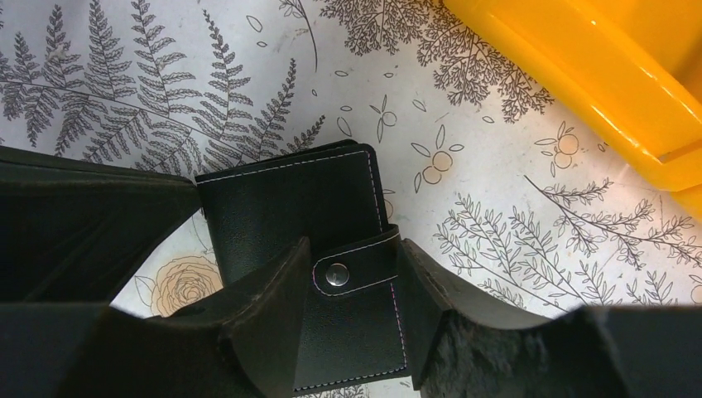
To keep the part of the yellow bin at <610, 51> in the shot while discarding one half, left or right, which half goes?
Left

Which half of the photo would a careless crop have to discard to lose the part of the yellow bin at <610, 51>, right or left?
Right

